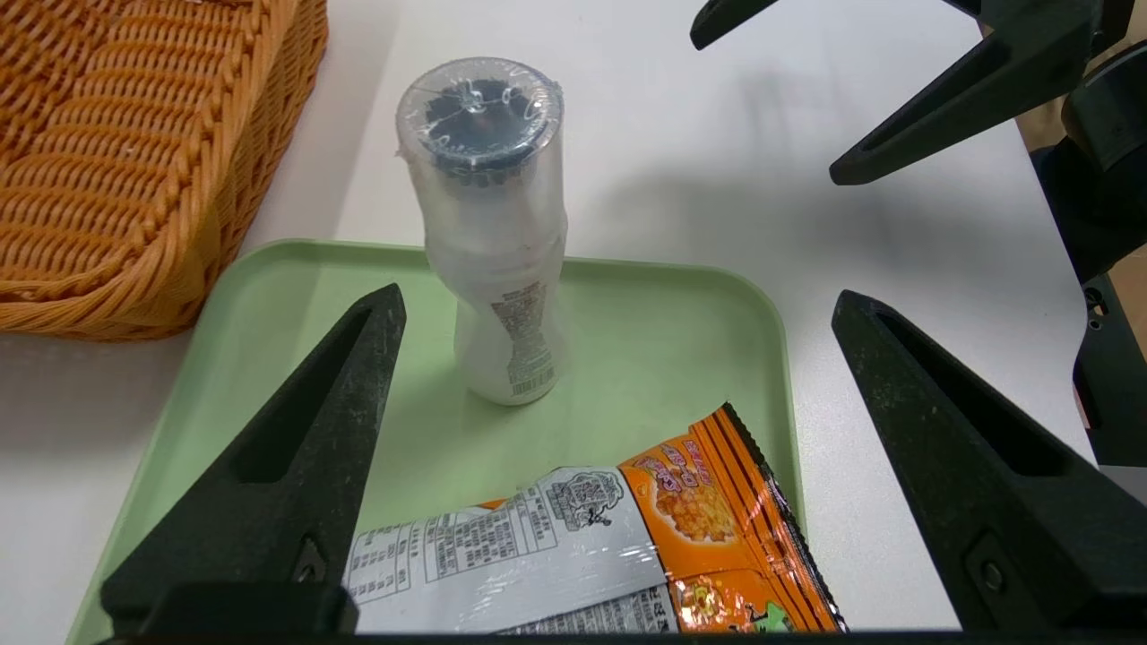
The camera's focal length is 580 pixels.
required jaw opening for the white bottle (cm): 4.0
